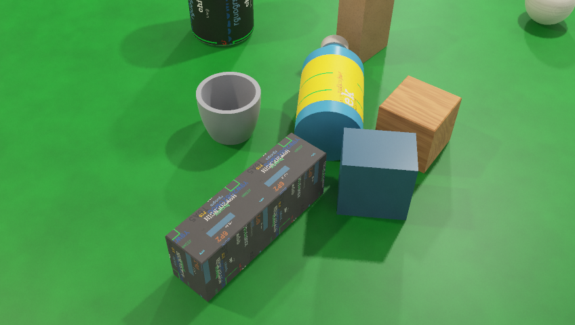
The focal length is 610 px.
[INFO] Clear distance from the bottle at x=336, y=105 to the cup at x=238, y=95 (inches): 1.4
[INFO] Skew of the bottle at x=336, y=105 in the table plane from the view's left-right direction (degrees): 85
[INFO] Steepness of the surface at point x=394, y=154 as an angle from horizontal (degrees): 0
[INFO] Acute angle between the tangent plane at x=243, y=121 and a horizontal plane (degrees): 85
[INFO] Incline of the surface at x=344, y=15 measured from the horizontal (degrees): 90
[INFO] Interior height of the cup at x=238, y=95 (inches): 1.8
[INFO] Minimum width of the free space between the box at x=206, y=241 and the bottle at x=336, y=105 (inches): 0.8
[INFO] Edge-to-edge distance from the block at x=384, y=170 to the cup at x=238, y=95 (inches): 3.6
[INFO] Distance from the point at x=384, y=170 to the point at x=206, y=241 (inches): 6.0
